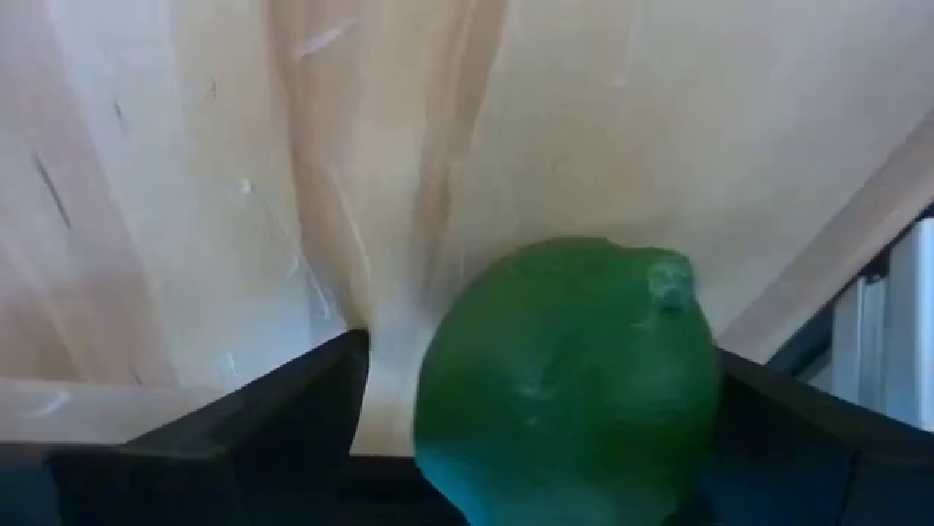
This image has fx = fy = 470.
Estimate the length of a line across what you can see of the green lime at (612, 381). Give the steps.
Physical size ≈ 5.3 cm
Opposite edges: (419, 381), (721, 381)
Size in pixels = 721 - 419 = 302 px
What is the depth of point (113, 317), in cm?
9.0
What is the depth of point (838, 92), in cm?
7.2
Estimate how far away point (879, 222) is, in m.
0.09
